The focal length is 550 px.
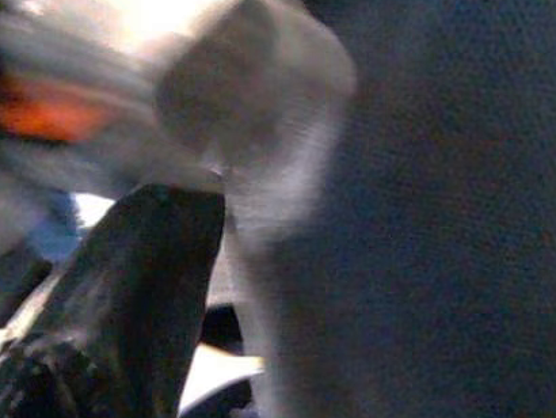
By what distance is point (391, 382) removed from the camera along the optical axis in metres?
0.081

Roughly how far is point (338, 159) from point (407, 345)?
1.11 inches

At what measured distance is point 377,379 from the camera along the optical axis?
83 millimetres

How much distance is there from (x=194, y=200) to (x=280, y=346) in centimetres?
3.2

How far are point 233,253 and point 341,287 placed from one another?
0.074 ft

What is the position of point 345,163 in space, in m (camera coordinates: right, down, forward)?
(0.010, -0.007, 0.077)

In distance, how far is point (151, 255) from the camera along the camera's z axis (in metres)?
0.069

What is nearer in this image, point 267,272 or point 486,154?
point 486,154

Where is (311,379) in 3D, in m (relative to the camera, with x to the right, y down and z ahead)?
(0.006, 0.029, 0.095)

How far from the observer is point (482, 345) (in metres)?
0.071

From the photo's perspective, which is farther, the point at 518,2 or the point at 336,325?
the point at 336,325

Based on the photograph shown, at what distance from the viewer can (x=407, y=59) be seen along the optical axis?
2.66 inches

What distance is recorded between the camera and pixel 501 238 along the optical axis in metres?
0.067

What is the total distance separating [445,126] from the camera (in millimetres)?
67

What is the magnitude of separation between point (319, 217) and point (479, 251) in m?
0.025

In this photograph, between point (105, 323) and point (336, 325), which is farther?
point (336, 325)

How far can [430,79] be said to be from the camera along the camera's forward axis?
0.066 m

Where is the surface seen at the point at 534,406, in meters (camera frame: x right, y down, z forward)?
(0.035, 0.027, 0.071)

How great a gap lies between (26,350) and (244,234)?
0.042m

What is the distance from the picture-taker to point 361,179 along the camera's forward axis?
76mm
